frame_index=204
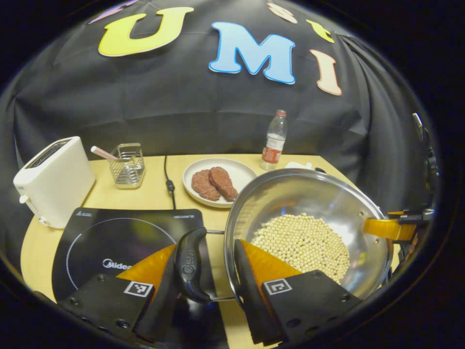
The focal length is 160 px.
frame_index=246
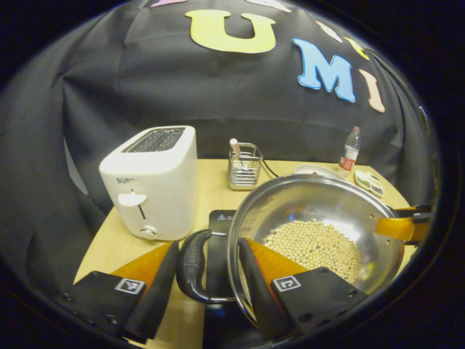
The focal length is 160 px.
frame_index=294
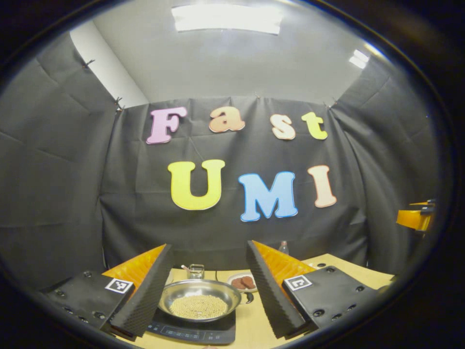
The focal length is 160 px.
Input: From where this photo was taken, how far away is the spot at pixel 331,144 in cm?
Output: 107.4
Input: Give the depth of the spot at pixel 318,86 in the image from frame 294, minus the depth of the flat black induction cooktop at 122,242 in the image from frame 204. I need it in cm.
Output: 173.2
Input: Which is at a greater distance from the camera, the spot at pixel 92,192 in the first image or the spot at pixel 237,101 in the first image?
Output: spot at pixel 237,101 in the first image
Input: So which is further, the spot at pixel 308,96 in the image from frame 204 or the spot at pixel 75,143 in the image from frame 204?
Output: spot at pixel 308,96 in the image from frame 204
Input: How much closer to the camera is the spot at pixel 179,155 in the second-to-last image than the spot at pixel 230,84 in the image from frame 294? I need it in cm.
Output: 195.3
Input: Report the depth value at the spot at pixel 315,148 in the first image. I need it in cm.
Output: 72.6
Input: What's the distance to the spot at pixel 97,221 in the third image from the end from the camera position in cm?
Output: 19.3
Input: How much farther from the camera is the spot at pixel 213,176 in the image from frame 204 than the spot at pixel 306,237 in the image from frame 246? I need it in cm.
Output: 21.0
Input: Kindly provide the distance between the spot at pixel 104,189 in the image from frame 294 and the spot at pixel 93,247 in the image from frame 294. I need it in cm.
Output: 47.1
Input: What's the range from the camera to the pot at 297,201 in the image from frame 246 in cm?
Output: 23.9
